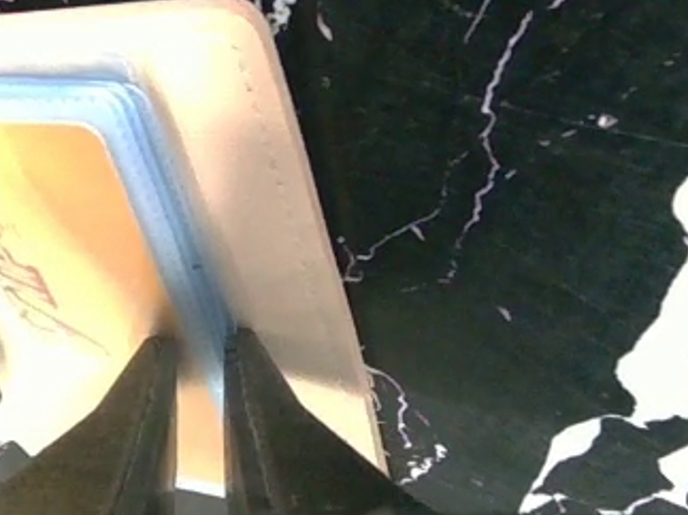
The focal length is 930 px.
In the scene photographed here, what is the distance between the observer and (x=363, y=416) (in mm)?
152

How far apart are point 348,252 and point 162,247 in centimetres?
2.6

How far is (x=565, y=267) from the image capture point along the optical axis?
0.396ft

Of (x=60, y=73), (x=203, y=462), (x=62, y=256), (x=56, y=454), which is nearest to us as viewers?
(x=56, y=454)

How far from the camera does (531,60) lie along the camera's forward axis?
104 millimetres

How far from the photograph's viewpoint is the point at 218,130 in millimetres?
116

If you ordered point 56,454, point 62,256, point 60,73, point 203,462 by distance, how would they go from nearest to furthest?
point 56,454 → point 60,73 → point 62,256 → point 203,462

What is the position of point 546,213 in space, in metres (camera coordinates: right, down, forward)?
(0.024, -0.005, 0.116)

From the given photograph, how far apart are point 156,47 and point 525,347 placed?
65 millimetres

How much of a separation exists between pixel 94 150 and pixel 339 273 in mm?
40

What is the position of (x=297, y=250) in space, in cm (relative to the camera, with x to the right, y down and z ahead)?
(-0.7, -0.1, 12.8)

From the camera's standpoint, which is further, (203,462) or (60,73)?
(203,462)

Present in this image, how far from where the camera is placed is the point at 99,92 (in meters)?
0.11

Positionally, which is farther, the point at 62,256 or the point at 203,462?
the point at 203,462

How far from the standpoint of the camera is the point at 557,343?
13.0 cm

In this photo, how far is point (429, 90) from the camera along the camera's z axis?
110mm

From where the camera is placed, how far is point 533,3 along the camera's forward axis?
0.325ft

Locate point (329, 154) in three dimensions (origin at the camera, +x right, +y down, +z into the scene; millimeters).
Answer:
(-2, -14, 122)

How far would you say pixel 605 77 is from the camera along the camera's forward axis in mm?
102

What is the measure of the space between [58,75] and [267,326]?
1.86 inches

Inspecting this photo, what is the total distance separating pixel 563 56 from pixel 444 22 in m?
0.01

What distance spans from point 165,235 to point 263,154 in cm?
1.9

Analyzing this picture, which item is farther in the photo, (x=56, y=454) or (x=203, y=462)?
(x=203, y=462)
